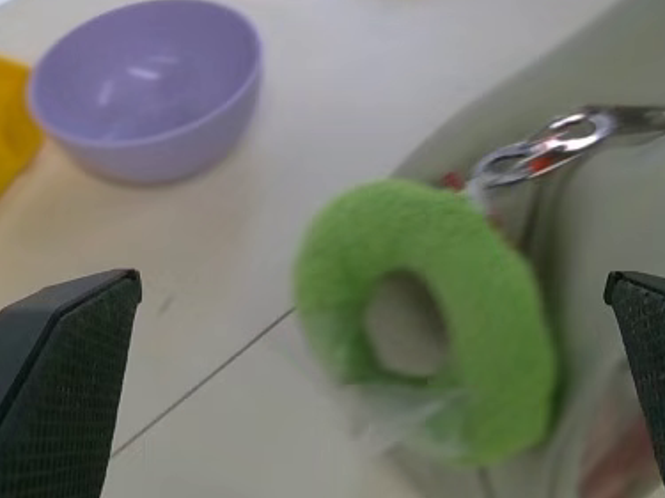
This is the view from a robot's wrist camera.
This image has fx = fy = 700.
### Depth check: which is nearer the camera, the point at (598, 123) or the point at (637, 316)?
the point at (637, 316)

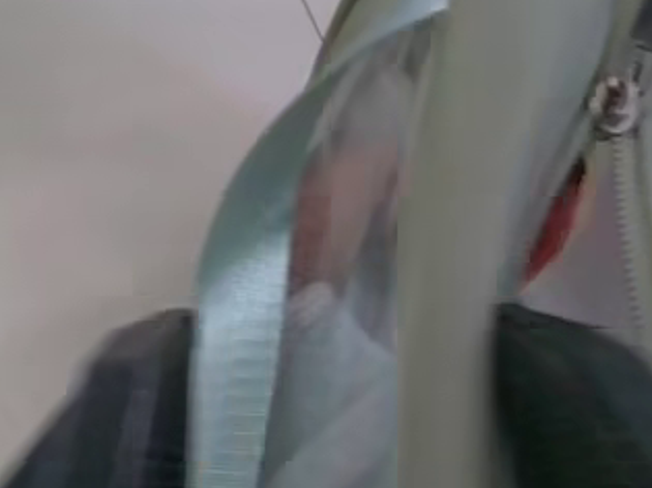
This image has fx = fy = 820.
### Depth check: which is nearer the camera, the point at (593, 462) or the point at (205, 313)?
the point at (593, 462)

